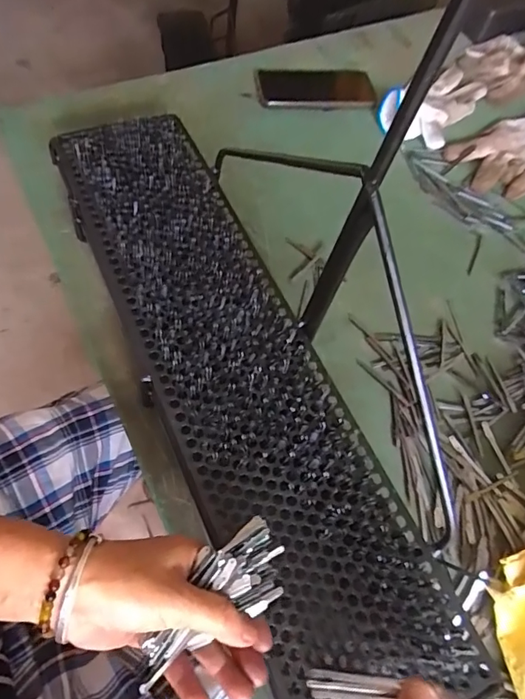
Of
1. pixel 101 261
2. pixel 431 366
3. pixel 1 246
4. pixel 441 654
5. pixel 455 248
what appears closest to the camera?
pixel 441 654

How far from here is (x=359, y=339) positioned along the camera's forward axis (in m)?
0.52

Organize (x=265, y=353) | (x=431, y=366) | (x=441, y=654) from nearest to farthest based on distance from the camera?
(x=441, y=654) → (x=265, y=353) → (x=431, y=366)

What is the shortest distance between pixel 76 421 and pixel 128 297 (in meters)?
0.15

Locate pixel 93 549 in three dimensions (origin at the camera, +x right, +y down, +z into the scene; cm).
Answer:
(-9.6, 11.4, 25.9)

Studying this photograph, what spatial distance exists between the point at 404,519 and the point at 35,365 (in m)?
0.99

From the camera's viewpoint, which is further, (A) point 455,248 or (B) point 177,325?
(A) point 455,248

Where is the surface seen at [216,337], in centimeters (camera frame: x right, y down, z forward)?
(-4.1, -0.9, 40.9)

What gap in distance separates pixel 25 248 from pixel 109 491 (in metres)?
1.07

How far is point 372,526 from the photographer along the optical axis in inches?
13.84

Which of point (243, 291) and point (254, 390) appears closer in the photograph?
point (254, 390)

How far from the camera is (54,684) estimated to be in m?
0.36

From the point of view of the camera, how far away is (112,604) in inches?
9.77

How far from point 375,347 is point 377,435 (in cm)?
9.7

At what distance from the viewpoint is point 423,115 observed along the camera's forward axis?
0.69 metres

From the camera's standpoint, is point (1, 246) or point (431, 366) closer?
point (431, 366)

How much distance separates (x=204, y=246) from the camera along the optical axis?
1.479 ft

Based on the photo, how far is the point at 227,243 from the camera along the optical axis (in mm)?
459

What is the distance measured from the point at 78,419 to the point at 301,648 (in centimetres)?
30.7

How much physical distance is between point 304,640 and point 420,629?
7.9 cm

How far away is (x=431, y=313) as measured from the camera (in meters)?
0.55

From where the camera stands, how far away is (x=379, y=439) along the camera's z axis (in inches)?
18.64

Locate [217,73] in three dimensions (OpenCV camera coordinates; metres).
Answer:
(-0.067, -0.394, 0.706)
